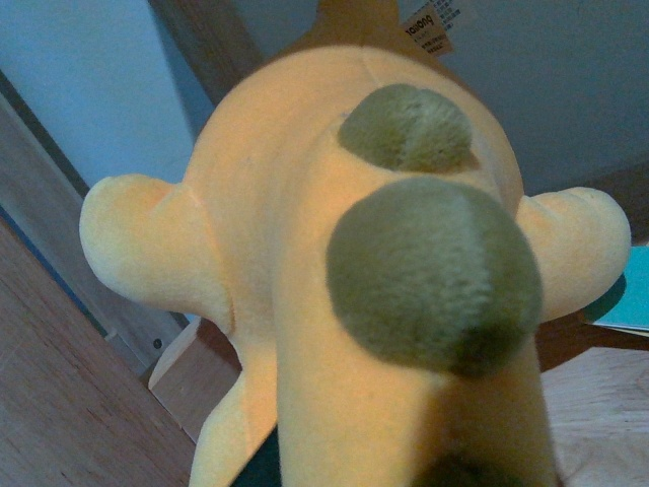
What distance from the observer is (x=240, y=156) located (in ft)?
0.335

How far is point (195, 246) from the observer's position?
108mm

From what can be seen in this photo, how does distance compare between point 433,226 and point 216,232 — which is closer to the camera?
point 433,226

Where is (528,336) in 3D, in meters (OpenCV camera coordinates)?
(0.024, 0.011, 0.048)

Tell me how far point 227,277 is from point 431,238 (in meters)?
0.074

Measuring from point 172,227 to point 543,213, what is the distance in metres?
0.107

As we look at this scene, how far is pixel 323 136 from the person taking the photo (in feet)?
0.225

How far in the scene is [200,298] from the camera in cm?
11.1

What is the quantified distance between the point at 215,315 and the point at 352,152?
0.069 meters

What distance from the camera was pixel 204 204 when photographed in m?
0.109

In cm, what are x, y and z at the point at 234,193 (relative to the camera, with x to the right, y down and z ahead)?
(-2.2, -1.4, 10.1)

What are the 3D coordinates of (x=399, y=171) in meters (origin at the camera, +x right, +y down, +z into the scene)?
(0.010, -0.011, 0.056)

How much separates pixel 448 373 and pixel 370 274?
1.4 cm

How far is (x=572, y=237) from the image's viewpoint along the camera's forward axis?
0.388ft

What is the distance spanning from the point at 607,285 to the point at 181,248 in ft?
0.427

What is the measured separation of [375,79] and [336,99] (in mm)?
19

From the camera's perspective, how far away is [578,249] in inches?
4.67

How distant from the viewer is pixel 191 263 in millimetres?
109

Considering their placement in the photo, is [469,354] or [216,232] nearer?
[469,354]

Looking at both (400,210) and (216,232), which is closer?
(400,210)

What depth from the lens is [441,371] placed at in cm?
4.6
